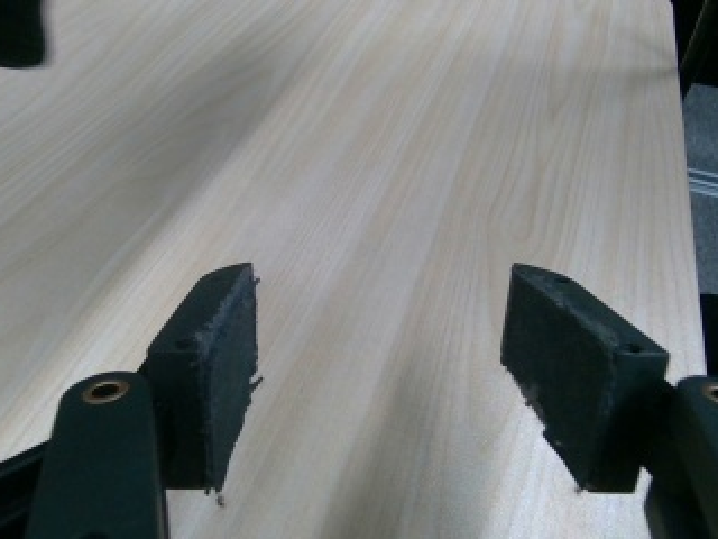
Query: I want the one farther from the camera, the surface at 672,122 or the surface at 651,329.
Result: The surface at 672,122
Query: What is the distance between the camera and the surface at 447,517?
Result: Approximately 5.5 in
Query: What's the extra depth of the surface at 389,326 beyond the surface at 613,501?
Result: Approximately 1.5 in
